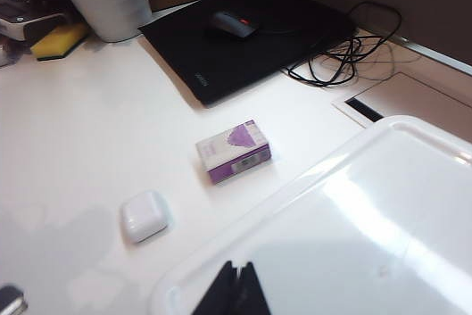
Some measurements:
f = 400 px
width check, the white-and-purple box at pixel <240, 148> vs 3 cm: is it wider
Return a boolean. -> true
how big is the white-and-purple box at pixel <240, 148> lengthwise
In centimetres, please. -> 7.4 cm
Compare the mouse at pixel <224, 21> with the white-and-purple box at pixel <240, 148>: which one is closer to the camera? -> the white-and-purple box
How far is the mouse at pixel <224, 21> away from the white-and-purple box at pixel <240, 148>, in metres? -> 0.319 m
